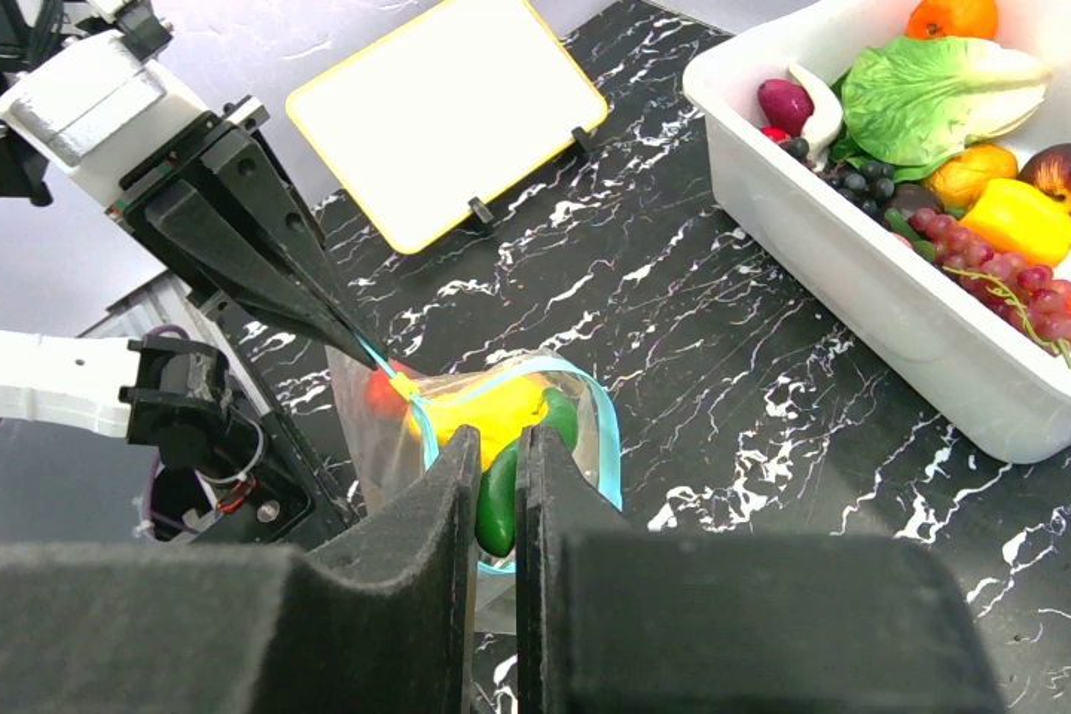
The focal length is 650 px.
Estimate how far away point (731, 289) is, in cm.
60.0
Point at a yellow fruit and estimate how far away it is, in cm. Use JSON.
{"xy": [958, 179], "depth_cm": 54.9}
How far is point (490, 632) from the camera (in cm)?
46.5
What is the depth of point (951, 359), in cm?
43.3
